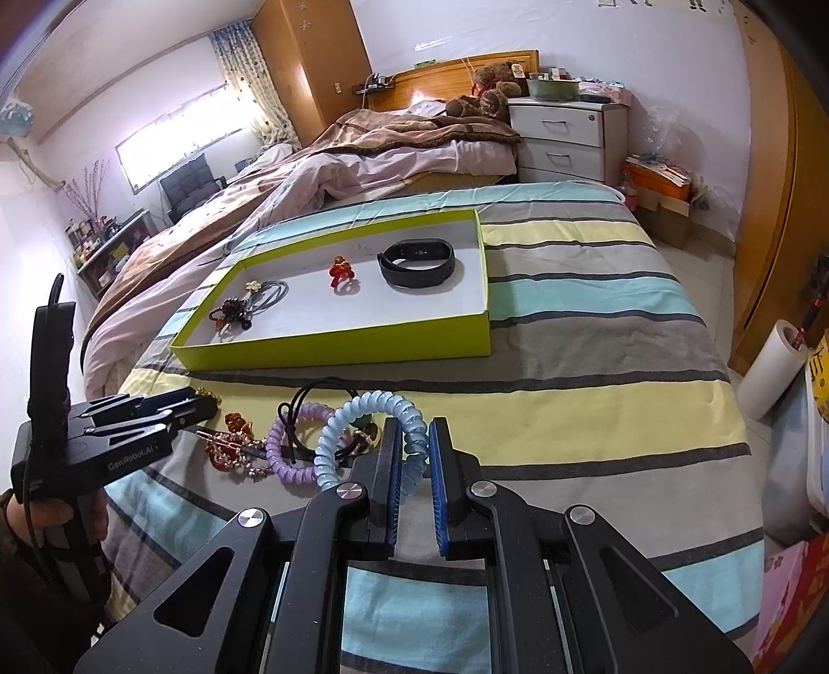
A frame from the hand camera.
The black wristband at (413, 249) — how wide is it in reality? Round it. ~6 centimeters.
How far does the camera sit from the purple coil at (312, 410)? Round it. ~19 centimeters.
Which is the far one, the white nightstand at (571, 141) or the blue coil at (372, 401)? The white nightstand.
